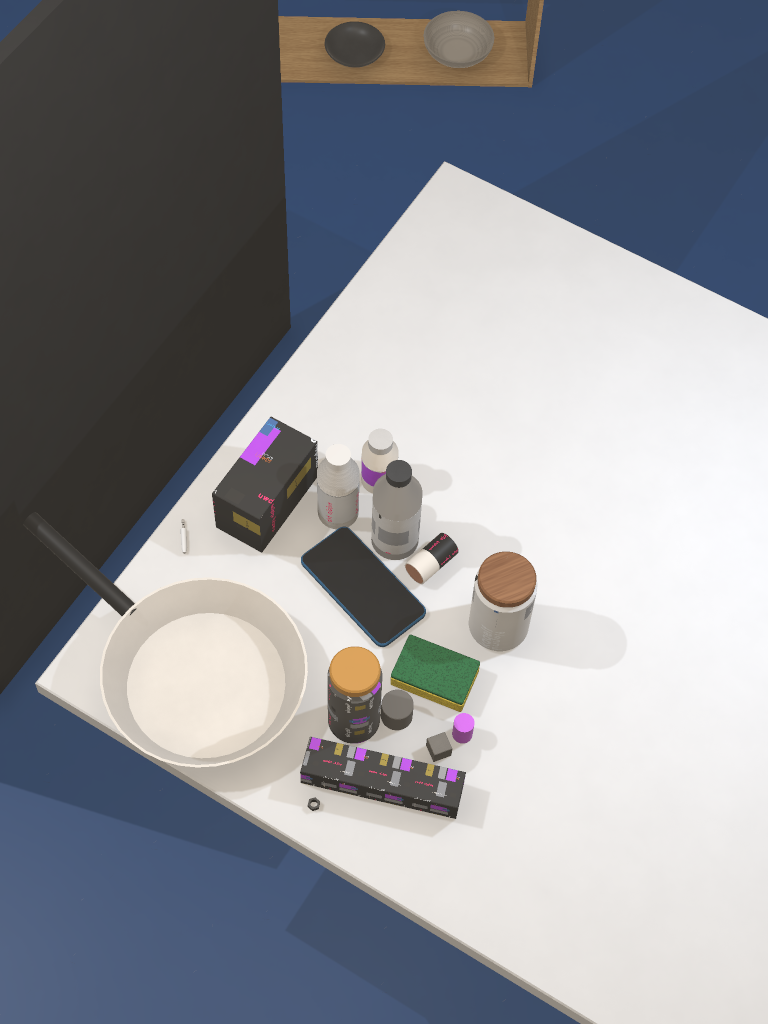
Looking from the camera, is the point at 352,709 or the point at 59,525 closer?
the point at 352,709

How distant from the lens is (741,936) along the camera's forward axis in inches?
76.03

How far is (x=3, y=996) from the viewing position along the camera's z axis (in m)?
2.504

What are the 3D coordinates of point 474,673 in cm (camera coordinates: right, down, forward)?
(10.6, 18.9, 204.9)

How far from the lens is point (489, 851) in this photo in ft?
6.471

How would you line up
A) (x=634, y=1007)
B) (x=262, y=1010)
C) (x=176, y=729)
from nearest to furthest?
(x=634, y=1007) < (x=176, y=729) < (x=262, y=1010)

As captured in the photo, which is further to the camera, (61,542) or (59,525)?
(59,525)

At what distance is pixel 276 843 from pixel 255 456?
2.481 ft

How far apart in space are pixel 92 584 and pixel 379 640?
0.346m

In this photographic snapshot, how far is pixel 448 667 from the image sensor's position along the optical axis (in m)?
2.052

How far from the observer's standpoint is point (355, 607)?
6.920 feet

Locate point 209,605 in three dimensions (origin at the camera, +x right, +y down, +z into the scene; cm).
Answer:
(-20.9, 11.2, 210.0)

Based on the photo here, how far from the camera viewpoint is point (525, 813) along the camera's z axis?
1995 mm

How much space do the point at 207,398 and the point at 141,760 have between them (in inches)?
24.15

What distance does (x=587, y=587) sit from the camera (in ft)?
7.018

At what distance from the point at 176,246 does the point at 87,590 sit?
24.57 inches

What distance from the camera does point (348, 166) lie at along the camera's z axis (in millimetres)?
3270
